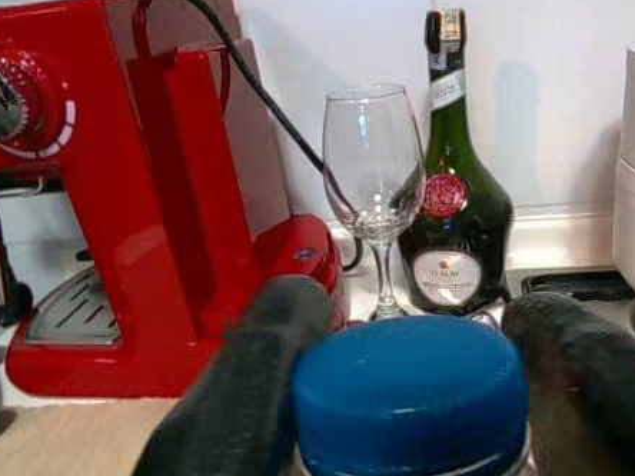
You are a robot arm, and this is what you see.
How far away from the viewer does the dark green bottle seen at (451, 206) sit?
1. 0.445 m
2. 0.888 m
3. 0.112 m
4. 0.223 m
1

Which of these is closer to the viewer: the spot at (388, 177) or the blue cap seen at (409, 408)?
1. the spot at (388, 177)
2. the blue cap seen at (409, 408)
2

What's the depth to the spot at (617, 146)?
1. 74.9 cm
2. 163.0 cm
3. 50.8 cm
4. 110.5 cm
3

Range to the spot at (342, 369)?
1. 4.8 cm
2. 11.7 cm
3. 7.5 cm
3

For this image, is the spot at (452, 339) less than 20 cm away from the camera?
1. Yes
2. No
1

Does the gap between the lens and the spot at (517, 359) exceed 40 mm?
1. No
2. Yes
2

